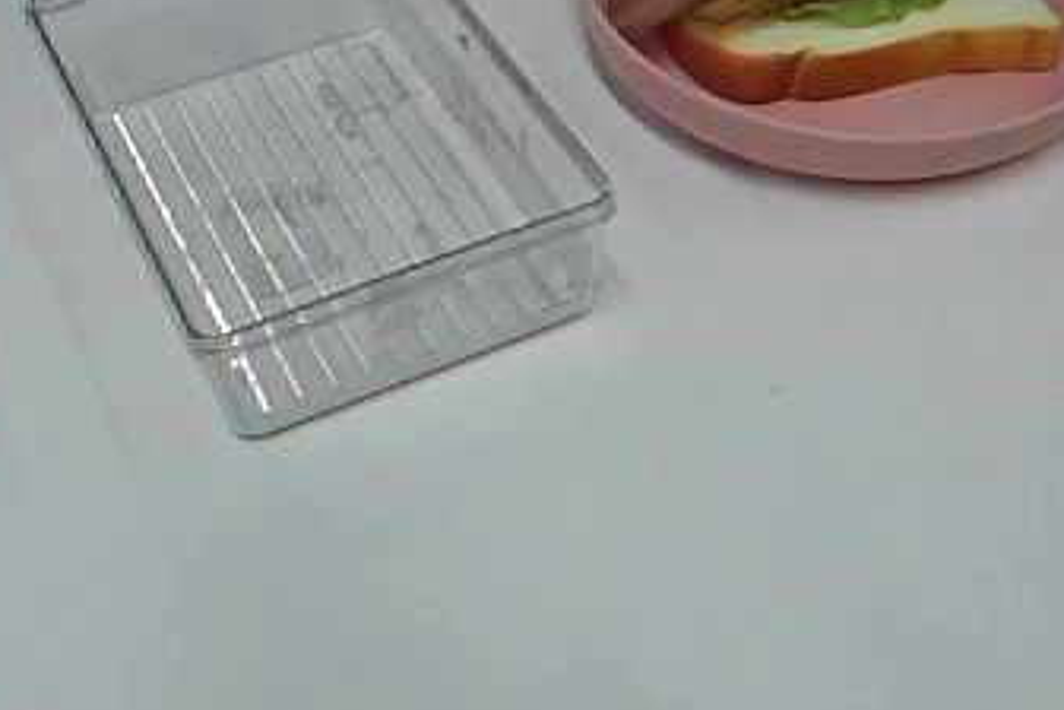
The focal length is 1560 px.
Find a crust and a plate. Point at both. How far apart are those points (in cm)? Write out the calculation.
Crust: pixel (745, 77), depth ≈ 55.3 cm
Plate: pixel (951, 125), depth ≈ 54.9 cm
Gap in the image plane ≈ 7.4 cm
Depth gap = 55.3 − 54.9 = 0.4 cm
Total distance = √(gap in the image plane² + depth gap²) = √(7.4² + 0.4²) = 7.4 cm
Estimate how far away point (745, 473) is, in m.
0.456
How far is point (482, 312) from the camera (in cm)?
47.6
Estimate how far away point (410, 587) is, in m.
0.431
